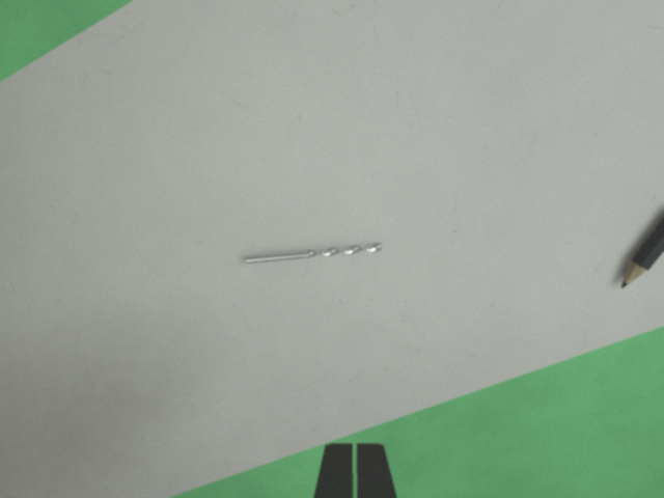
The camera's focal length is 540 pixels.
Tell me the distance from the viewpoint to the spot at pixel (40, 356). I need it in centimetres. 24.7 cm
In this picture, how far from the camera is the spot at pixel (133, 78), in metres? 0.192 m
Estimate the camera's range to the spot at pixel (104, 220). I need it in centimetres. 21.7 cm
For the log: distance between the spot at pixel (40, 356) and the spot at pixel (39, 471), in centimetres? 7.5 cm
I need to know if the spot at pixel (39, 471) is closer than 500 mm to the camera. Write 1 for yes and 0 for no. 1
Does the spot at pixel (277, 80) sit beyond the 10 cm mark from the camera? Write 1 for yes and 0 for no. 1
